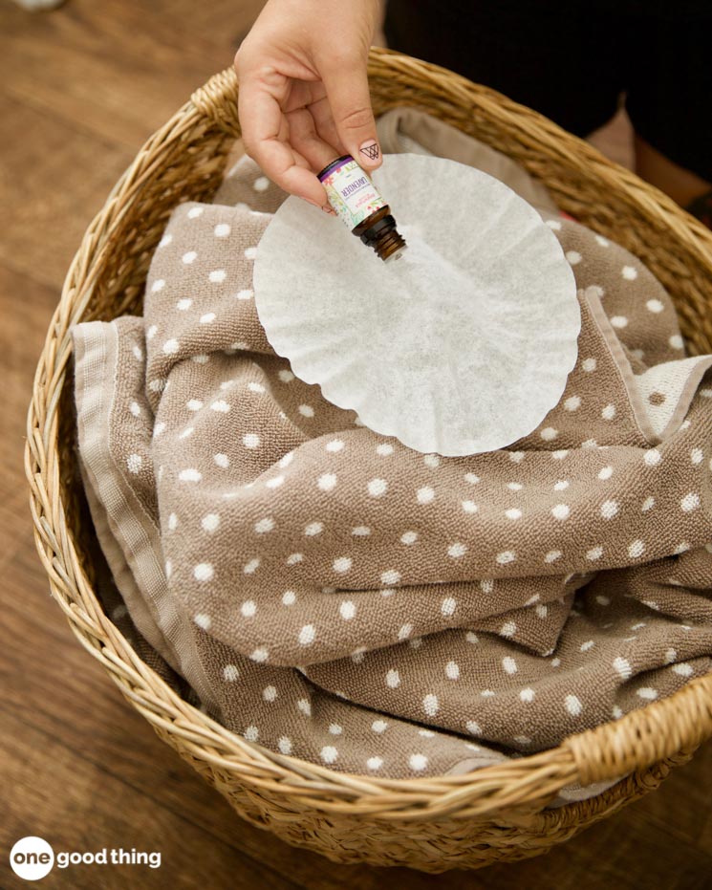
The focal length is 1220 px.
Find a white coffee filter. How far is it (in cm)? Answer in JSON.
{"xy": [426, 309], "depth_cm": 66.7}
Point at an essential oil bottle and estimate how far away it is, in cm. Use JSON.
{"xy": [361, 206], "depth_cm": 62.3}
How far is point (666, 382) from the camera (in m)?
0.670
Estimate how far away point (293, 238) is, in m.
0.674
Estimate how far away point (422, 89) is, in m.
0.754
